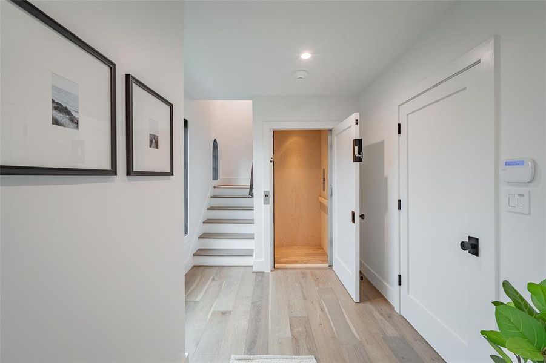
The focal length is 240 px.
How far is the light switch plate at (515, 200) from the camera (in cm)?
115.0
